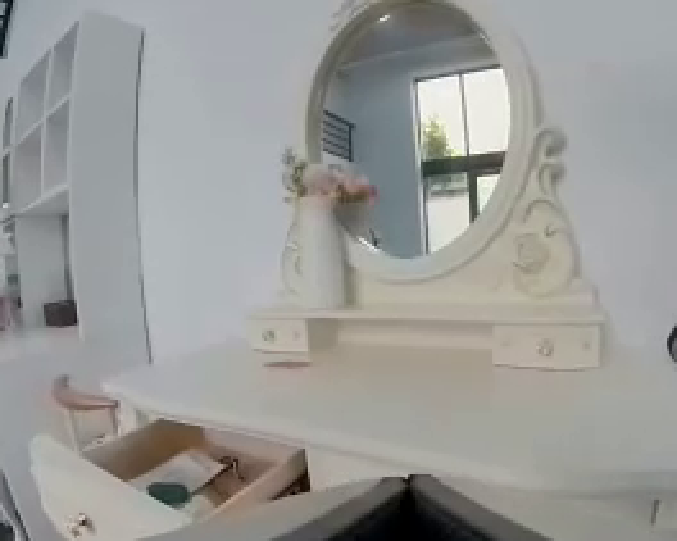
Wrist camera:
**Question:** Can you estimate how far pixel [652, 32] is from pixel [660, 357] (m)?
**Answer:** 0.627 metres.

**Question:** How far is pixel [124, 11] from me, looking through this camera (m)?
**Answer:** 1.473 metres.

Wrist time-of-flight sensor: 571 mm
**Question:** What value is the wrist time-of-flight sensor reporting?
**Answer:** 571 mm

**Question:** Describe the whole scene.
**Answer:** A cream-white vanity table with a carved oval mirror stands against a pale wall, with a white vase of pink flowers in front of the mirror. One drawer on the left is pulled open with a few small items inside, and a tall white shelving unit stands further to the left. The mirror reflects a large window with some greenery outside.

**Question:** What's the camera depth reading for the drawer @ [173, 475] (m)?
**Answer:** 0.543 metres.

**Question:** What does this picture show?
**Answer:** It shows a cream-white dressing table with an oval mirror, a vase of flowers and an open drawer.

